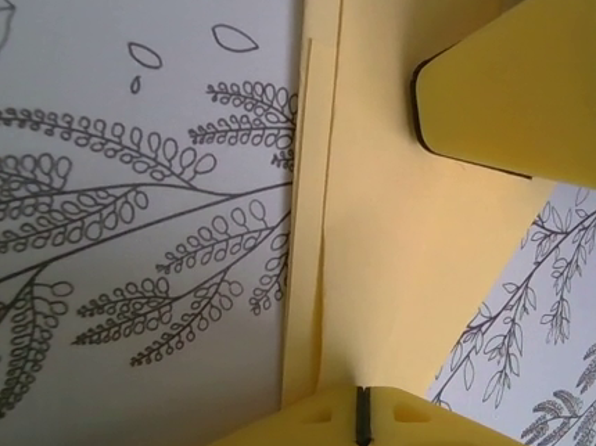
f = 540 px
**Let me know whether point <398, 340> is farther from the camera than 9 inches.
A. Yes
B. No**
B

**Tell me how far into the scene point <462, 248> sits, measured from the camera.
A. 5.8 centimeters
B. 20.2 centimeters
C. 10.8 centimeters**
C

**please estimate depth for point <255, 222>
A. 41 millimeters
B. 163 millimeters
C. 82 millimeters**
C

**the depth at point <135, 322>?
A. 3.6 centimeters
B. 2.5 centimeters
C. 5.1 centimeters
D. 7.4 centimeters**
D

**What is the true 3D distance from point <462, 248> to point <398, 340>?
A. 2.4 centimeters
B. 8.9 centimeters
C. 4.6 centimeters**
A

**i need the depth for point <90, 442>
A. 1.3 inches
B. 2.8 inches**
B

